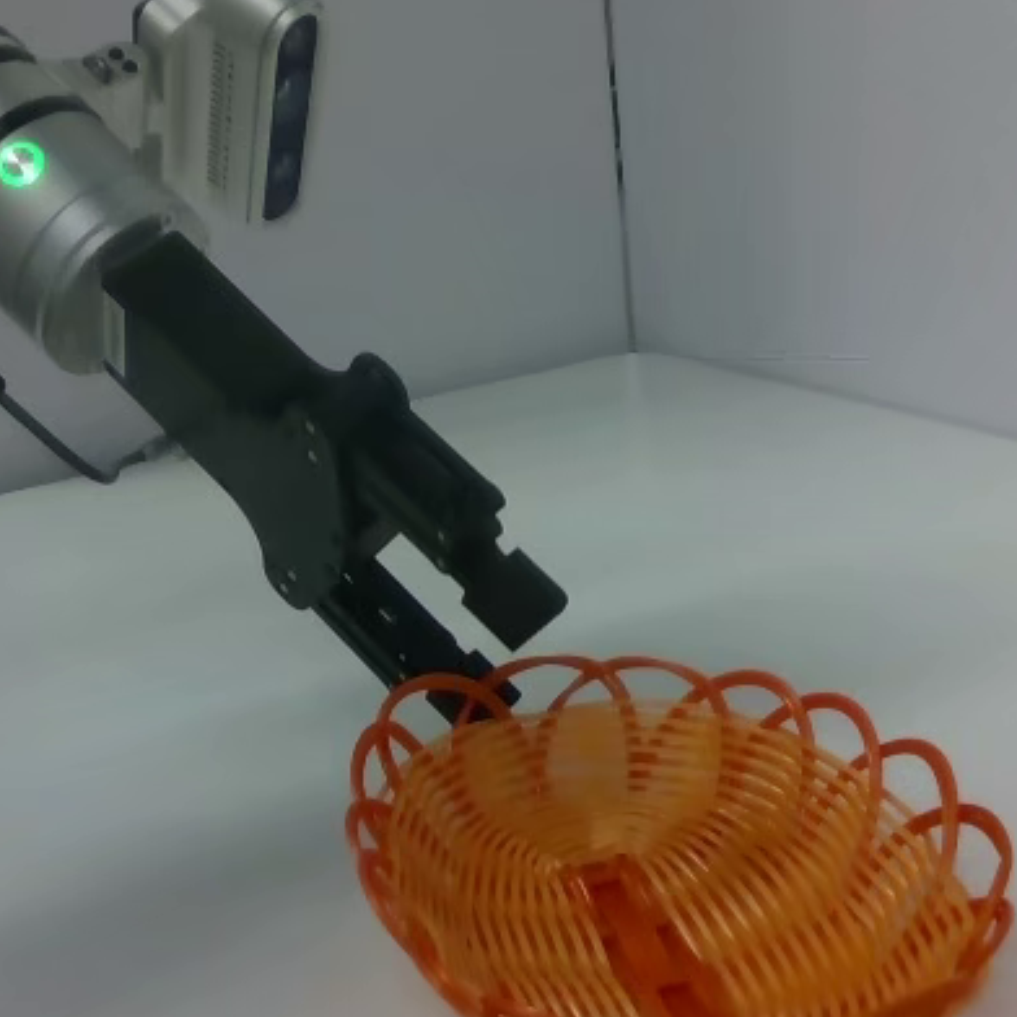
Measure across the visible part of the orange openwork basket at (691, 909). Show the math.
Real size ≈ 12.3 cm
Edge pixels: (359, 866), (998, 946)
Size in pixels = √((998 − 359)² + (946 − 866)²) = 644 px
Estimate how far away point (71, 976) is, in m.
0.39
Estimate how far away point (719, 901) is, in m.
0.36
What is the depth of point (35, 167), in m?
0.38
